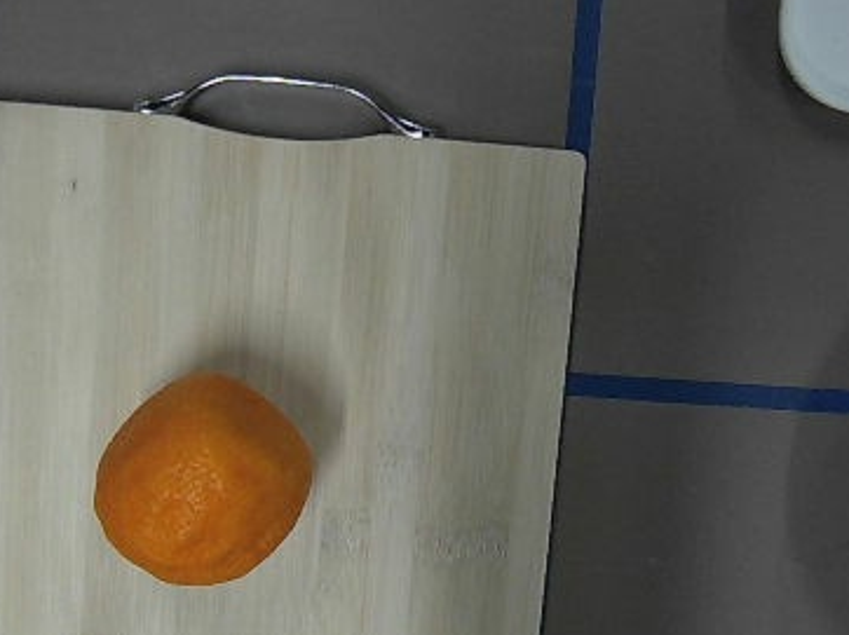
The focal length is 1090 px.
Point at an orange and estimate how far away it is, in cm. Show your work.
Pixel: (207, 469)
Edges: (145, 568), (261, 394)
Size in the image = √((261 − 145)² + (568 − 394)²) = 209 px
True size ≈ 7.6 cm
Distance from the camera = focal length × true size ÷ size in the image = 1090 × 7.6 ÷ 209 = 39.6 cm
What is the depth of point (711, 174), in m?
0.442
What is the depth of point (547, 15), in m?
0.432
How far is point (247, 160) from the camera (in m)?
0.432
